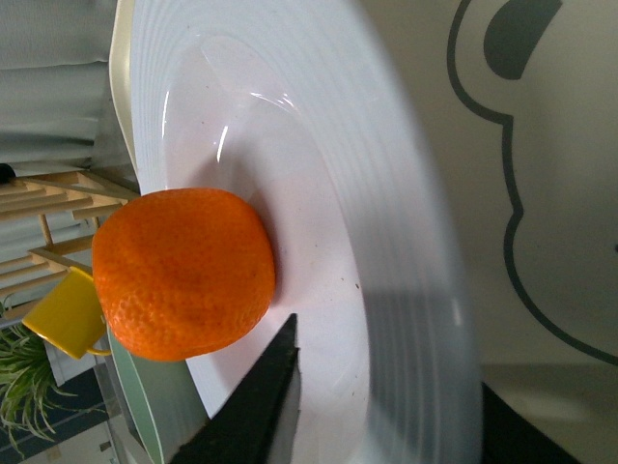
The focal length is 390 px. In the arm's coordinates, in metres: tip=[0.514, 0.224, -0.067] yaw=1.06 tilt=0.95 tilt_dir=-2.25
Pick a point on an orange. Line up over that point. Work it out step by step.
Orange: at (183, 263)
Spot straight below the gripper: (399, 297)
Error right in the image: about -0.053 m
Error up in the image: about 0.001 m
Image right, in the arm's axes = (cos(yaw), sin(yaw)) = (cos(1.06), sin(1.06)) = (0.489, 0.872)
Image up, in the arm's axes = (-sin(yaw), cos(yaw)) = (-0.872, 0.489)
Move = error right * image right + error up * image up = -0.053 * (0.489, 0.872) + 0.001 * (-0.872, 0.489) = (-0.027, -0.046) m
New position = tip + move = (0.514, 0.224) + (-0.027, -0.046) = (0.487, 0.178) m
Distance to move = sqrt((-0.027)^2 + (-0.046)^2) = 0.053 m
Lined up before the move (within 0.02 m)? 0.053 >= 0.02, so no
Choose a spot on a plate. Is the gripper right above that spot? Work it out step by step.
Plate: at (268, 101)
Spot straight below the gripper: (399, 297)
Error right in the image: about -0.059 m
Error up in the image: about 0.052 m
Image right, in the arm's axes = (cos(yaw), sin(yaw)) = (cos(1.06), sin(1.06)) = (0.489, 0.872)
Image up, in the arm's axes = (-sin(yaw), cos(yaw)) = (-0.872, 0.489)
Move = error right * image right + error up * image up = -0.059 * (0.489, 0.872) + 0.052 * (-0.872, 0.489) = (-0.074, -0.026) m
New position = tip + move = (0.514, 0.224) + (-0.074, -0.026) = (0.440, 0.198) m
Distance to move = sqrt((-0.074)^2 + (-0.026)^2) = 0.078 m
Lined up (within 0.02 m)? 0.078 >= 0.02, so no
